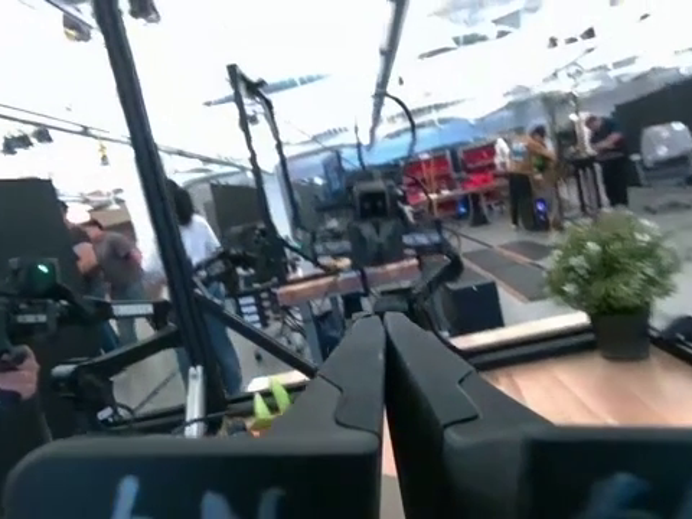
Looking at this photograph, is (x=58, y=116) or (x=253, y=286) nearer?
(x=253, y=286)

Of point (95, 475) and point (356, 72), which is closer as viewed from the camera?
point (95, 475)

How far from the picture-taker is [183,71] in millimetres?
3999

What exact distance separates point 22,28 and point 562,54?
186.79 inches

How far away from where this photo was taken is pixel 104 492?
3.5 cm

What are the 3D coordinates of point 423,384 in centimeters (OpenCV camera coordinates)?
(1.2, 2.0, 7.4)

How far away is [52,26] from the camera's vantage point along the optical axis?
10.872 feet

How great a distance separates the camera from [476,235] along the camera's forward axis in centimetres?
517.1

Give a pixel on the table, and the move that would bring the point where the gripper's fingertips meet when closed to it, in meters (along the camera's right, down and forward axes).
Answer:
(686, 387), offset (0.414, 0.140, 0.470)

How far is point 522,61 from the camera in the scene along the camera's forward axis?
4772 mm

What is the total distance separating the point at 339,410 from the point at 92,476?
0.112 ft

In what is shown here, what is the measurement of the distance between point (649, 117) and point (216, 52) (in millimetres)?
4258

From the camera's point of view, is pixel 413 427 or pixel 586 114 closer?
pixel 413 427

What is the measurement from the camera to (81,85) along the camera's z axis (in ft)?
11.751

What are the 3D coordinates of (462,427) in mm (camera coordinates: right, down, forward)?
(15, 22, 61)

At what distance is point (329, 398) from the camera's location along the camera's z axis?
6.7cm

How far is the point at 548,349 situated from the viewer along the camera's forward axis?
0.780 metres

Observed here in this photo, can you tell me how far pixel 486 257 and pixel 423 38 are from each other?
2.345m
